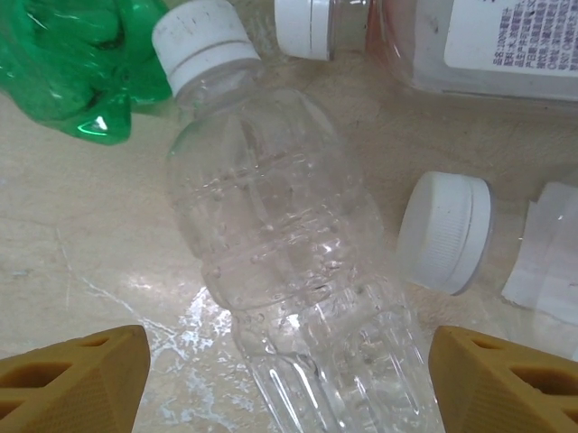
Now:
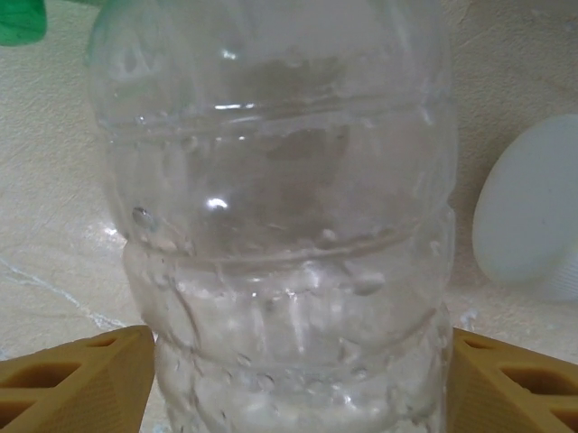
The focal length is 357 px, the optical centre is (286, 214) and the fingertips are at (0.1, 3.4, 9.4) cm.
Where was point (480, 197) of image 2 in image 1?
[400, 224]
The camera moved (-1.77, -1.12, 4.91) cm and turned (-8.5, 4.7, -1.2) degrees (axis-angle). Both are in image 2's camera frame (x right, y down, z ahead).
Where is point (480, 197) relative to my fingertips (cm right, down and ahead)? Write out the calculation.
In image 1: (400, 224)
Lens distortion: small
With the camera's turn undone = (400, 224) rotated by (8.5, -4.7, 1.2) degrees = (369, 173)
Disparity in x = 369 − 480 = -111 px
Pixels from centre = 369 − 286 = 83 px
Depth = (focal length × move right − pixels from centre × move ahead) ÷ disparity = (357 × (-1.77) − 83 × 4.91) ÷ (-111) = (-631.89 − 407.53) ÷ (-111) = -1039.42 ÷ (-111) = 9.4 cm
Right of the camera = (x − centre x) × depth ÷ focal length = (480 − 286) × 9.4 ÷ 357 = 5.1 cm
Down from the camera = (y − centre y) × depth ÷ focal length = (197 − 214) × 9.4 ÷ 357 = -0.4 cm
Offset = (right, down, depth) − fingertips = (5.1, -0.4, 9.4) − (0.1, 3.4, 9.4) = (5.0, -3.8, 0.0) cm
Between the fingers? no
